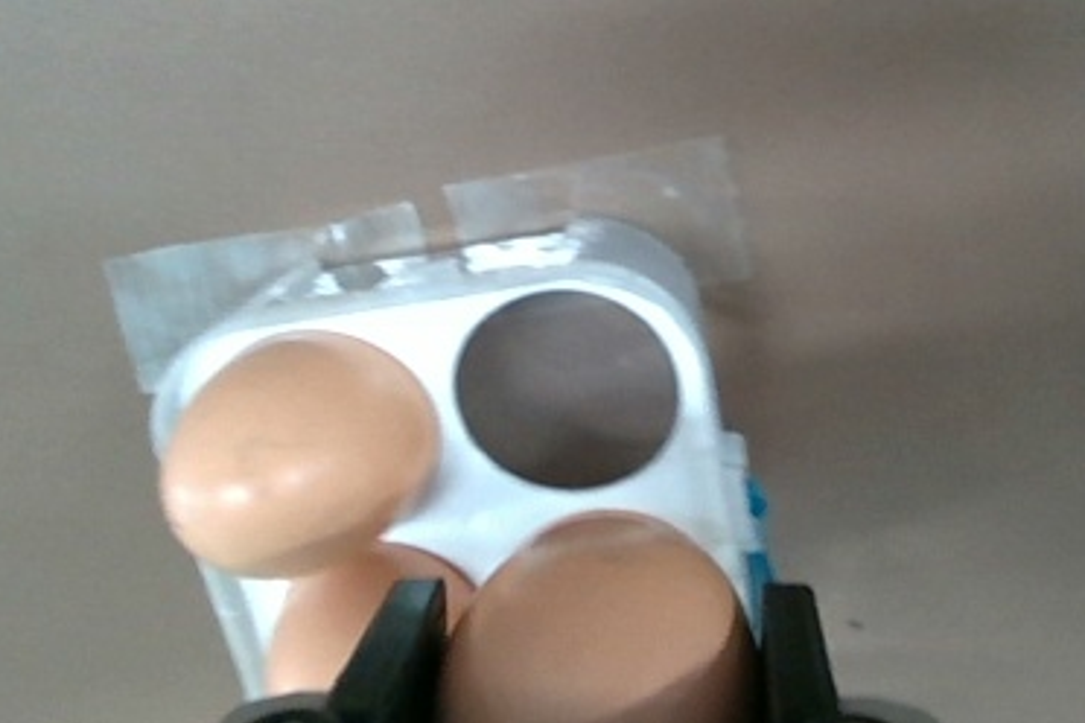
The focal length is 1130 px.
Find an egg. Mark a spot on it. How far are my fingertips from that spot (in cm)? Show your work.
Where the fingertips would meet: pixel (606, 645), depth ≈ 16.4 cm
Egg: pixel (301, 447), depth ≈ 18.6 cm
Ahead = object depth - fingertip depth = 18.6 - 16.4 = 2.2 cm
Right of the fingertips ≈ -5.2 cm
Down from the fingertips ≈ -2.5 cm
Straight-line distance = √(ahead² + right² + down²) = √(2.2² + (-5.2)² + (-2.5)²) = 6.2 cm
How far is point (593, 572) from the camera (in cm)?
15.4
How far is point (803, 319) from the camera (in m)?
0.24
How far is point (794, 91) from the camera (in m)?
0.22
